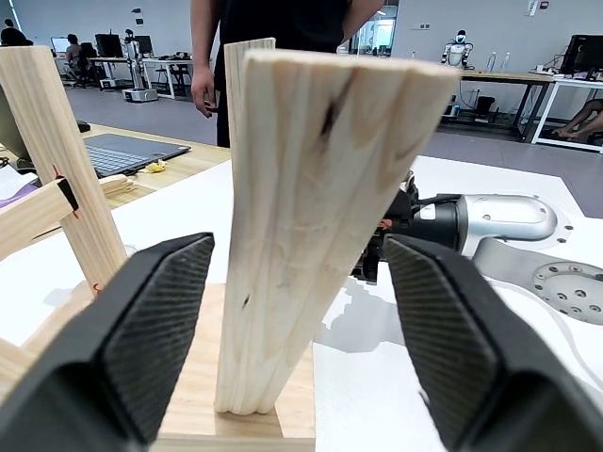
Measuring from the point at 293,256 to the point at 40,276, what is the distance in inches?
16.05

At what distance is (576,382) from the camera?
0.140ft

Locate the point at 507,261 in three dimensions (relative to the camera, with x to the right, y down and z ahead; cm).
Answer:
(15.1, 2.0, 20.9)

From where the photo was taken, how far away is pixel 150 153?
2.370ft

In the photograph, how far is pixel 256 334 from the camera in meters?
0.12

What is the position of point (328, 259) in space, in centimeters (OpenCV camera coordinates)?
(0.9, 0.8, 9.5)

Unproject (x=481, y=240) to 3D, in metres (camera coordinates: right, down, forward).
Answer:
(0.135, 0.005, 0.212)

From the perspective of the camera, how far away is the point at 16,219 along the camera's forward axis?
0.557 feet

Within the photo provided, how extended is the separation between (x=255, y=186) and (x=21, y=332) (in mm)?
344

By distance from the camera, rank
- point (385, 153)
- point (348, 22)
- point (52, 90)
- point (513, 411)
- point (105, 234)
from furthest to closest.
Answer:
point (348, 22), point (105, 234), point (52, 90), point (385, 153), point (513, 411)

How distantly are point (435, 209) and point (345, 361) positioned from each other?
15.5cm

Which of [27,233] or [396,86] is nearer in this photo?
[396,86]

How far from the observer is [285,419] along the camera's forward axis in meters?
0.18

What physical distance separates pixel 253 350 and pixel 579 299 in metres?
0.22

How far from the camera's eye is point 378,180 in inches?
2.98

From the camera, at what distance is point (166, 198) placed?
530 mm

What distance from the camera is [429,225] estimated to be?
226mm

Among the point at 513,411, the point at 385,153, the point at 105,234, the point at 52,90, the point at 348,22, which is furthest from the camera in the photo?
the point at 348,22

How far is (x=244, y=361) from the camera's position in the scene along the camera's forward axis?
13.8 centimetres

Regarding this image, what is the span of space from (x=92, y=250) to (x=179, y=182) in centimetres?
39.6

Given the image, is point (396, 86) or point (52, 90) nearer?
point (396, 86)

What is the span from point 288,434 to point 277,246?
150 millimetres

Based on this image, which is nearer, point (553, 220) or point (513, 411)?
point (513, 411)
